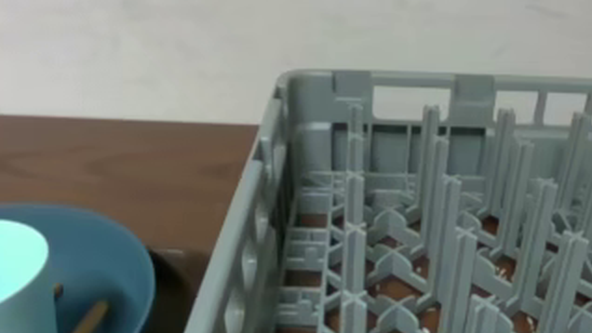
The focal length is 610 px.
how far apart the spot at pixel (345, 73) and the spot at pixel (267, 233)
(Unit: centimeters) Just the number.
18
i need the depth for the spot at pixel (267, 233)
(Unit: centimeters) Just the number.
33
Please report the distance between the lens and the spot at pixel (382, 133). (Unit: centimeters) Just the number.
48
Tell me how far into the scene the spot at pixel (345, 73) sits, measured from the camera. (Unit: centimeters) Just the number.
47
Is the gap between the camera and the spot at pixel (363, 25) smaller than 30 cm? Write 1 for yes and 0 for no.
0
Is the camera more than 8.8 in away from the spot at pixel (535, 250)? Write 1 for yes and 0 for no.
1
